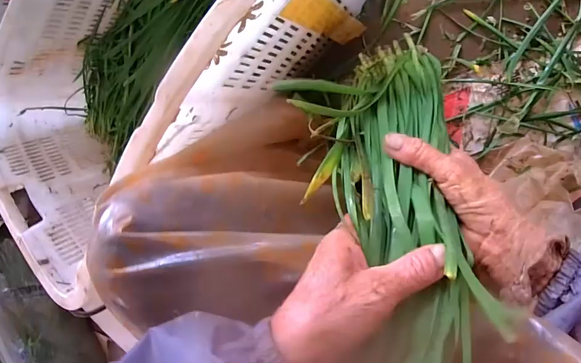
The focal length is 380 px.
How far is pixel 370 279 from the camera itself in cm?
20.0

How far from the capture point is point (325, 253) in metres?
0.222

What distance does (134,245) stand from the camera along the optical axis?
0.269 meters

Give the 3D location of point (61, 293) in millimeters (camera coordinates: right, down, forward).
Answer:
(-345, 136, 462)

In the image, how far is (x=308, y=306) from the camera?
19.7 cm

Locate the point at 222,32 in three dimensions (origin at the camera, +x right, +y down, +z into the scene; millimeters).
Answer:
(-65, -132, 314)

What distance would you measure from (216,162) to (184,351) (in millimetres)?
224

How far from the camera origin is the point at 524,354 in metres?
0.200

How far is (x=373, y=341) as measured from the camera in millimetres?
204

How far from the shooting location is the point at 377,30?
1.936 ft

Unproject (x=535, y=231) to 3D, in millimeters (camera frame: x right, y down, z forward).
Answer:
(165, 30, 217)

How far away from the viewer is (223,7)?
0.992 feet

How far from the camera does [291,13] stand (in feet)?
1.359

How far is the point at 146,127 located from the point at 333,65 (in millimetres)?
381
